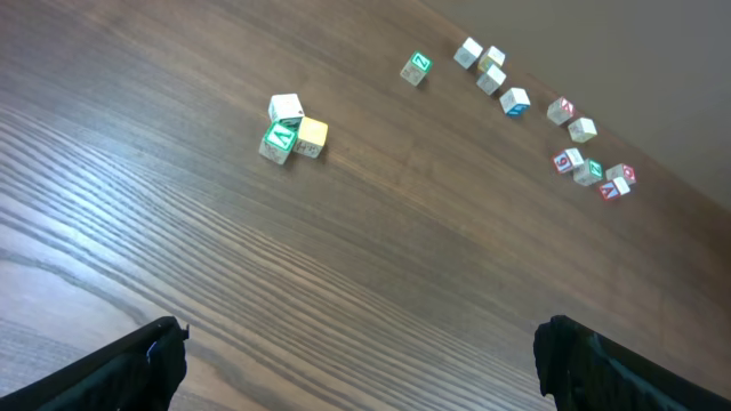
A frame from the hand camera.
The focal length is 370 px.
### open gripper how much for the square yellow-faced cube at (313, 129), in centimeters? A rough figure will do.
~3 cm.

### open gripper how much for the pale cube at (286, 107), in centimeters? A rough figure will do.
~4 cm.

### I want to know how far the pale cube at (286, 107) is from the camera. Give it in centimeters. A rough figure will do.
~41 cm.

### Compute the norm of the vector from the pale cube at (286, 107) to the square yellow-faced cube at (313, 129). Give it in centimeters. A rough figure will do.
~4 cm.

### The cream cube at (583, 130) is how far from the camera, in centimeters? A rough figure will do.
~63 cm.

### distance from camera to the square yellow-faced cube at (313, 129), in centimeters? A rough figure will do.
~41 cm.

